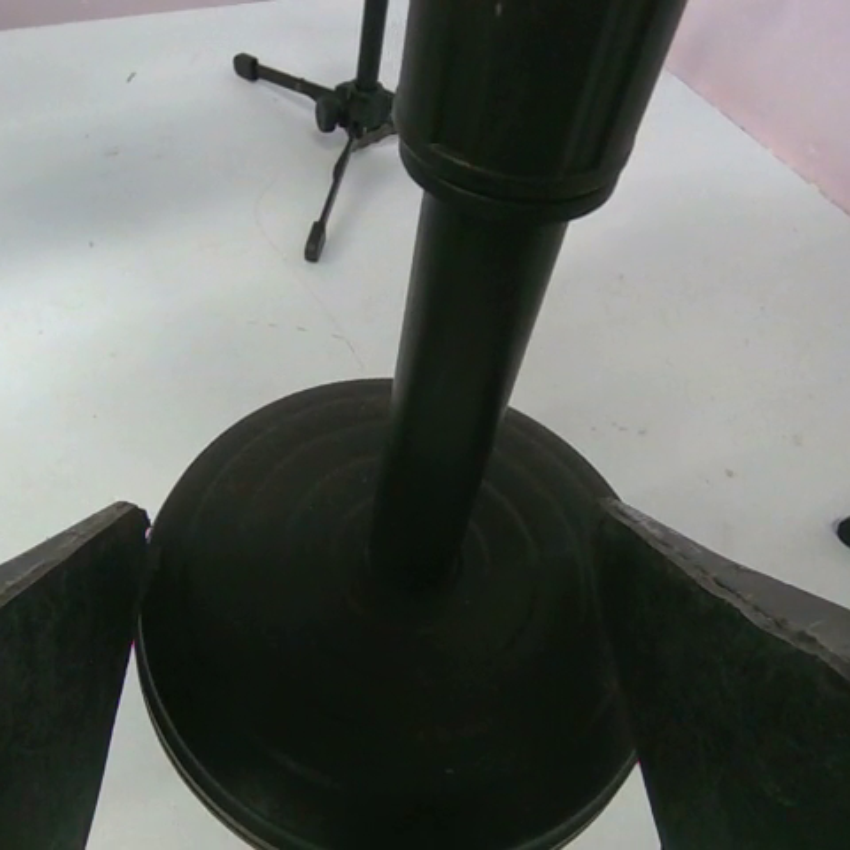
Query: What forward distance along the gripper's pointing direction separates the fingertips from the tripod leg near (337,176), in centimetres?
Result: About 33.7 centimetres along the axis.
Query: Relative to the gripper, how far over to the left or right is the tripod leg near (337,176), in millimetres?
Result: It comes to 19 millimetres to the left.
